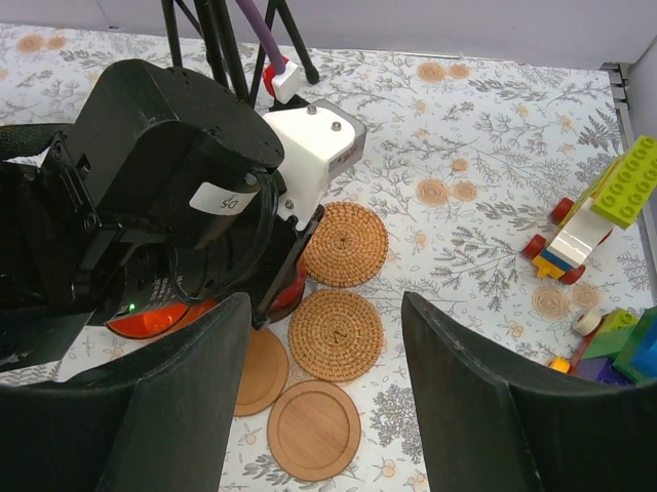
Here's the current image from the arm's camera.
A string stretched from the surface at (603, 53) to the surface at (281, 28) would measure 47 cm.
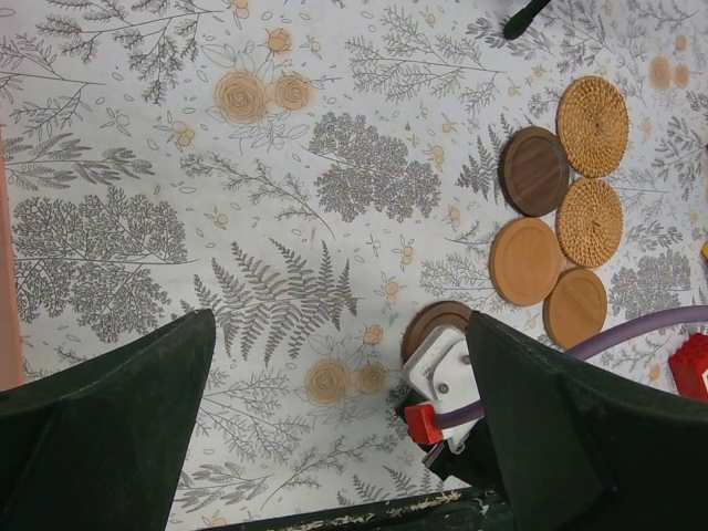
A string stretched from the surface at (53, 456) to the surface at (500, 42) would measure 47 cm.
